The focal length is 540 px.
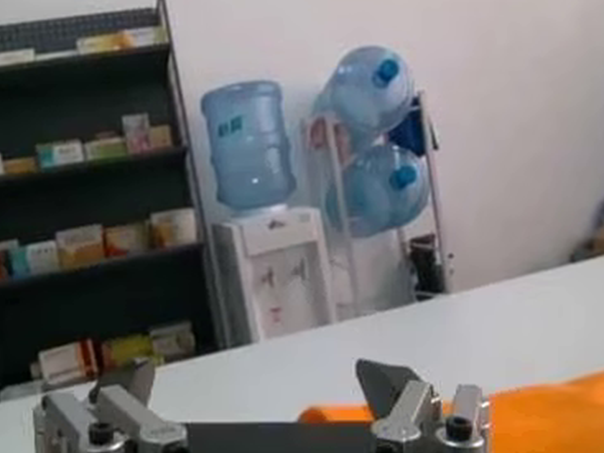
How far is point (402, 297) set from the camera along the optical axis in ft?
7.230

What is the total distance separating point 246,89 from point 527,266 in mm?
1479

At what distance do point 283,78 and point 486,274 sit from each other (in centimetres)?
116.9

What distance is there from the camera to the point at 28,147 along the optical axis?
5.627ft

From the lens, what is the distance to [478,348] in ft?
1.948

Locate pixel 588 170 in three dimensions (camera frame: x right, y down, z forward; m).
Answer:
(1.213, -0.236, 2.497)

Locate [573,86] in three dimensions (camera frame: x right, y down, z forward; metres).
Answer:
(1.117, -0.578, 2.432)

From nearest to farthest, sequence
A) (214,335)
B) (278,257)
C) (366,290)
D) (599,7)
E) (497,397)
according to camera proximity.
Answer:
(497,397) → (278,257) → (214,335) → (366,290) → (599,7)

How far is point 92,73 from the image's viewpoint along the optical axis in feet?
5.461

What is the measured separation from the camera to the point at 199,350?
1.825m

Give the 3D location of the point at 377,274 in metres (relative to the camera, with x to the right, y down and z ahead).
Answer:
(0.287, 0.187, 2.166)

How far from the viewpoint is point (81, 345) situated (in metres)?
1.731

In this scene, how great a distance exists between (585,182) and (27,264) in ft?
7.465

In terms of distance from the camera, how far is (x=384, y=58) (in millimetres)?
1641

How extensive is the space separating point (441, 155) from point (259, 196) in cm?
88.3

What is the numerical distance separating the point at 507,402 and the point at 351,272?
1.393 metres

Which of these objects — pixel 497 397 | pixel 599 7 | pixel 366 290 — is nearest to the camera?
pixel 497 397

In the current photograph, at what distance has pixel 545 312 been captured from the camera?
0.676 meters

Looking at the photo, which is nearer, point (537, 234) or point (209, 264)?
point (209, 264)

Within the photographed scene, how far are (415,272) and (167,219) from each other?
99.6 centimetres

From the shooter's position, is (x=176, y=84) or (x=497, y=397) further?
(x=176, y=84)

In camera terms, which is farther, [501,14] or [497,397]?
[501,14]

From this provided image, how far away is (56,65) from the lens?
59.58 inches
